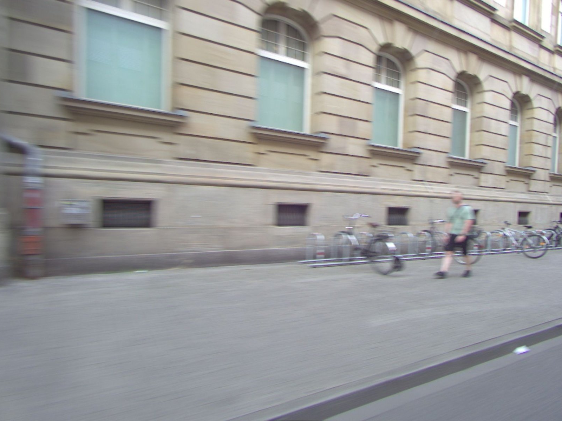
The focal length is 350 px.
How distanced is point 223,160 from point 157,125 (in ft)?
4.56

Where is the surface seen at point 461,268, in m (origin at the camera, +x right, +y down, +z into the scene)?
(3.84, 1.20, 7.16)

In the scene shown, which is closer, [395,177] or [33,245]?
[33,245]

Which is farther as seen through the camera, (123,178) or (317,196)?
(317,196)

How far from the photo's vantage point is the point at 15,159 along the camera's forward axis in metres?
5.54

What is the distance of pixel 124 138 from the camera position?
6380 mm

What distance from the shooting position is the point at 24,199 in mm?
5338

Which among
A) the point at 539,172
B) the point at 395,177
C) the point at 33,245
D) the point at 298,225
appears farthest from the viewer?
the point at 539,172

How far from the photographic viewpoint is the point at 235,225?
7127 mm

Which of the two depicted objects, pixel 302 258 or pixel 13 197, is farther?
pixel 302 258

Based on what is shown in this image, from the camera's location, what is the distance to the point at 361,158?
903 centimetres

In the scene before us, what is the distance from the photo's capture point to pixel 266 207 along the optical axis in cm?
742

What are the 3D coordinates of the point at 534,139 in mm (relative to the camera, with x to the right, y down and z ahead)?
(10148, -2748, 13350)

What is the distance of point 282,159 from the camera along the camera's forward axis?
26.1 ft

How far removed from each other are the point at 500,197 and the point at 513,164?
160 centimetres

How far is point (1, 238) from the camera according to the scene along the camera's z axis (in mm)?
5329

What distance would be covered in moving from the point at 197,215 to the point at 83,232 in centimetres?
189

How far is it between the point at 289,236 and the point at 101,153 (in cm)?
395

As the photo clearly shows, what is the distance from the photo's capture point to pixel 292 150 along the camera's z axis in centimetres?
806

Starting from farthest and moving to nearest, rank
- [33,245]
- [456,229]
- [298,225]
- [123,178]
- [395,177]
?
1. [395,177]
2. [298,225]
3. [456,229]
4. [123,178]
5. [33,245]

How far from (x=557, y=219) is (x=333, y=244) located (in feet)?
40.6

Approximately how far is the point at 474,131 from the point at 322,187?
23.1 feet

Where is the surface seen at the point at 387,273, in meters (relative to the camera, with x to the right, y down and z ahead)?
(2.12, 1.19, 6.73)
